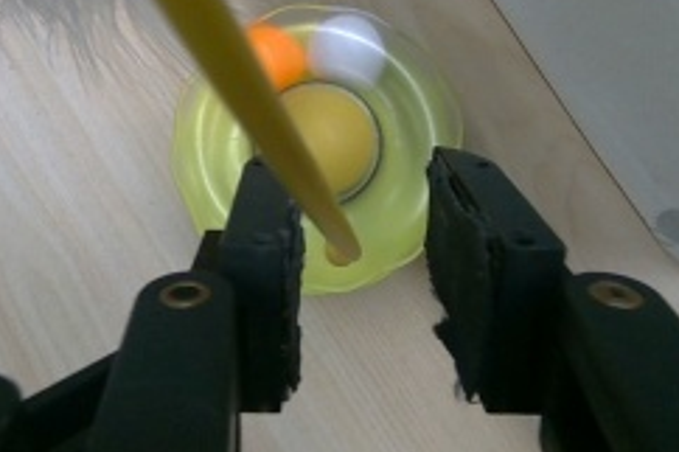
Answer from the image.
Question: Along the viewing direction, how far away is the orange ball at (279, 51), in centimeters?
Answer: Close to 18.1 centimeters.

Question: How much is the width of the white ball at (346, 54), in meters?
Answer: About 0.022 meters across.

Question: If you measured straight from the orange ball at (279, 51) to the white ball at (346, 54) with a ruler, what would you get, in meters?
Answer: Roughly 0.020 meters in a straight line.

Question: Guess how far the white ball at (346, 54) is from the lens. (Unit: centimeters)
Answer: 18.1 centimeters.

